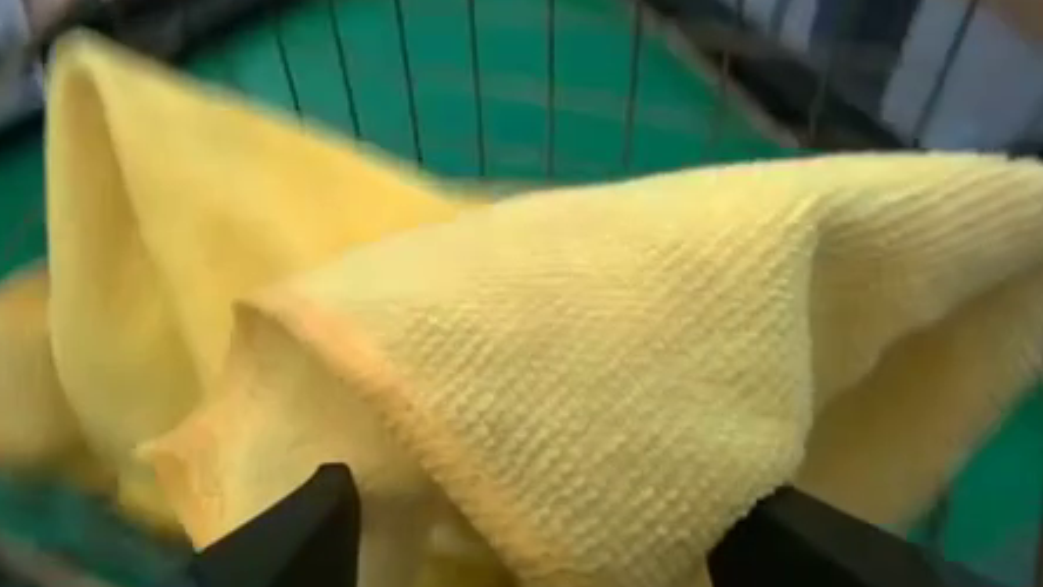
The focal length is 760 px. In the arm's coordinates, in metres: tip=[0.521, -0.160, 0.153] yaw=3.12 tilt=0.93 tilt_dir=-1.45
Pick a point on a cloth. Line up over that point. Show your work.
Cloth: at (579, 360)
Where the gripper would land: (527, 513)
Offset right in the image ≈ 0.010 m
Offset up in the image ≈ 0.010 m
Image right, in the arm's axes = (cos(yaw), sin(yaw)) = (cos(3.12), sin(3.12)) = (-1.000, 0.022)
Image up, in the arm's axes = (-sin(yaw), cos(yaw)) = (-0.022, -1.000)
Move = offset right * image right + offset up * image up = 0.010 * (-1.000, 0.022) + 0.010 * (-0.022, -1.000) = (-0.010, -0.010) m
New position = tip + move = (0.521, -0.160) + (-0.010, -0.010) = (0.511, -0.170) m
Distance to move = sqrt((-0.010)^2 + (-0.010)^2) = 0.014 m
Lined up already (within 0.02 m)? 0.014 < 0.02, so yes
